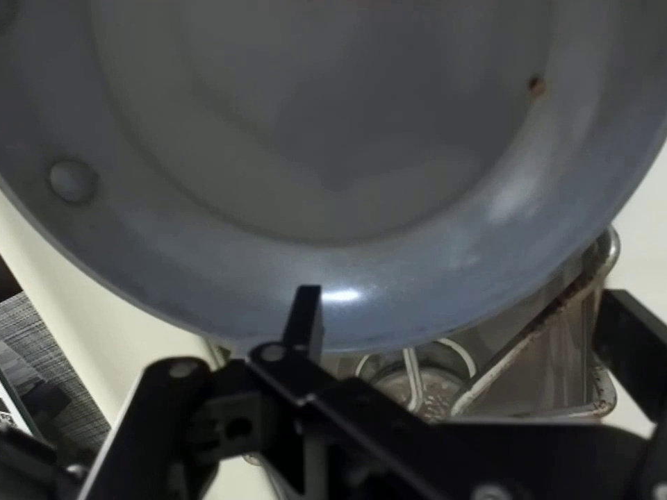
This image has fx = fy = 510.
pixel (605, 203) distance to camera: 161 mm
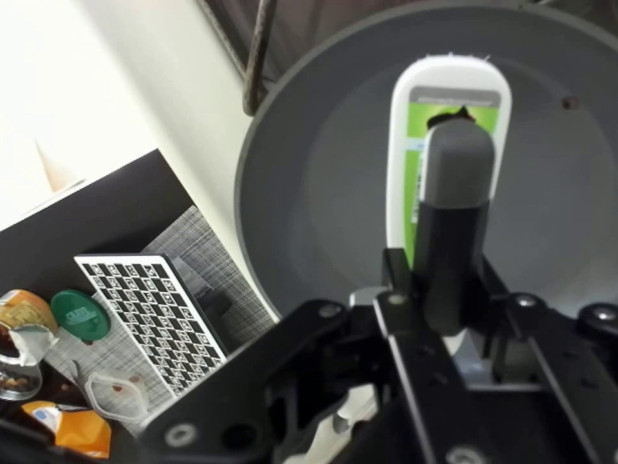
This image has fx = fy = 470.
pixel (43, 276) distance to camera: 701 mm
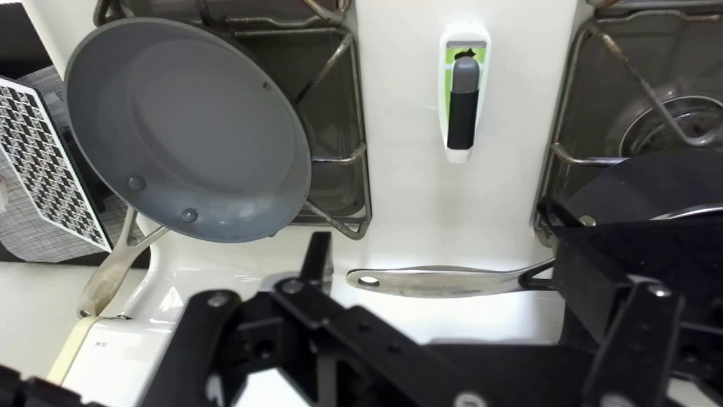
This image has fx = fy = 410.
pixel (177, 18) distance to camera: 354 mm
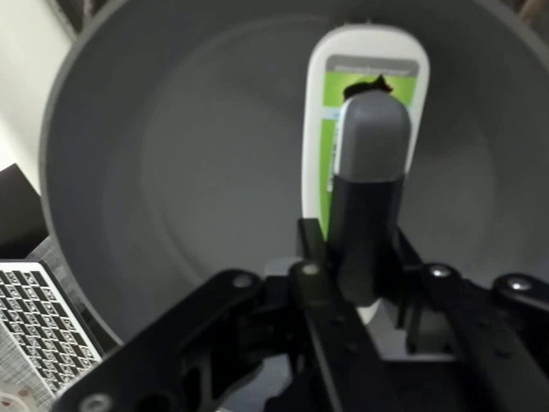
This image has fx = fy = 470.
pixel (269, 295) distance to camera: 125 mm
